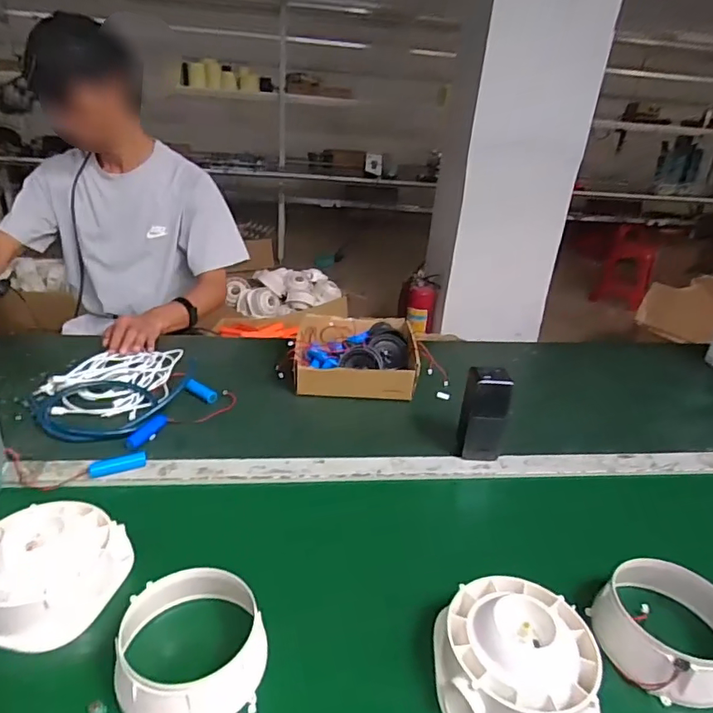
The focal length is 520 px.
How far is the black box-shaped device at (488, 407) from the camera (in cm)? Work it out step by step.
Opposite edges: (494, 367), (476, 461)
Actual size ~ 13.3 cm
Apparent size = sqrt((494 - 476)**2 + (461 - 367)**2) = 96 px
Distance from the camera = focal length * actual size / apparent size = 520 * 13.3 / 96 = 72.0 cm
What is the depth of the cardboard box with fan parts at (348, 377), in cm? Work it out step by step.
Opposite edges: (292, 356), (420, 361)
Actual size ~ 23.3 cm
Apparent size = sqrt((420 - 292)**2 + (361 - 356)**2) = 128 px
Distance from the camera = focal length * actual size / apparent size = 520 * 23.3 / 128 = 94.7 cm
